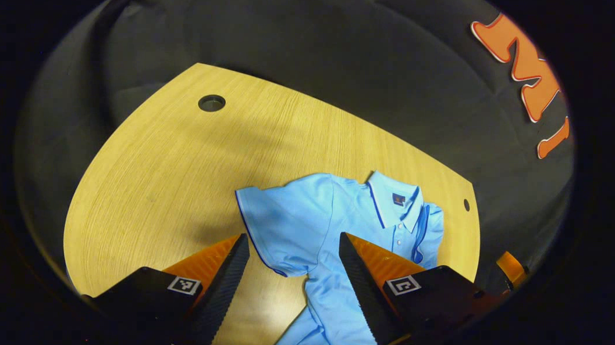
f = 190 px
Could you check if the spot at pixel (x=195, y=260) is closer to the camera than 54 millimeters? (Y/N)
N
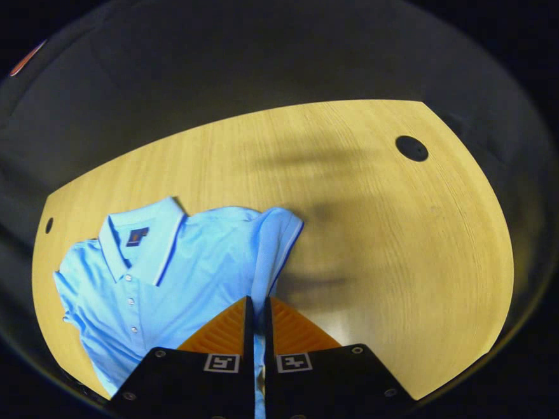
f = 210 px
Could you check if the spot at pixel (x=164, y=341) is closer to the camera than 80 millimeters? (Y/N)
N
